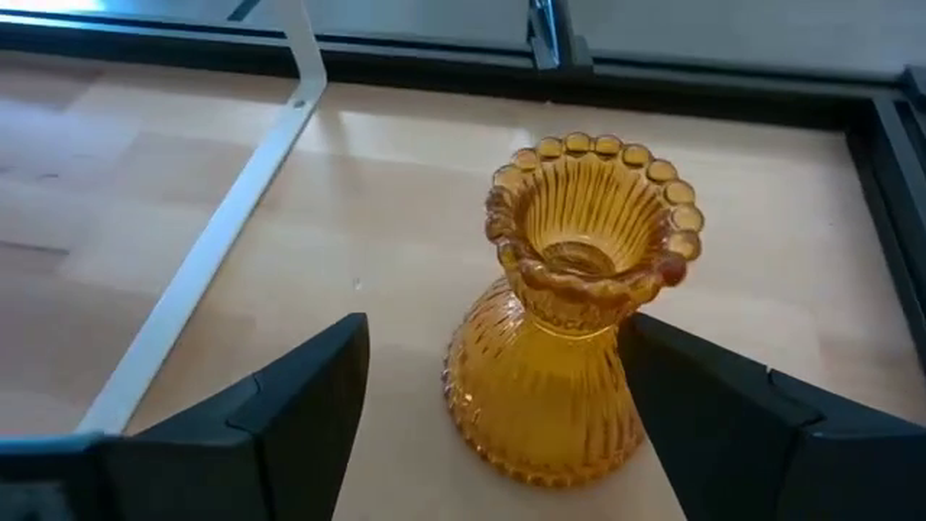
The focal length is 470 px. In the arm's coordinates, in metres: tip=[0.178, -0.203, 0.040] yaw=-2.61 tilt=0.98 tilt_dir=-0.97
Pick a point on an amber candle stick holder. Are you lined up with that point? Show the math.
Amber candle stick holder: pixel (593, 216)
Where the gripper would land, going straight down: (505, 371)
Offset right in the image: about 0.023 m
Offset up in the image: about 0.024 m
Image right, in the arm's axes = (cos(yaw), sin(yaw)) = (cos(-2.61), sin(-2.61)) = (-0.862, -0.507)
Image up, in the arm's axes = (-sin(yaw), cos(yaw)) = (0.507, -0.862)
Move = offset right * image right + offset up * image up = 0.023 * (-0.862, -0.507) + 0.024 * (0.507, -0.862) = (-0.008, -0.032) m
New position = tip + move = (0.178, -0.203) + (-0.008, -0.032) = (0.170, -0.235) m
Distance to move = sqrt((-0.008)^2 + (-0.032)^2) = 0.033 m
Lined up (within 0.02 m)? 0.033 >= 0.02, so no
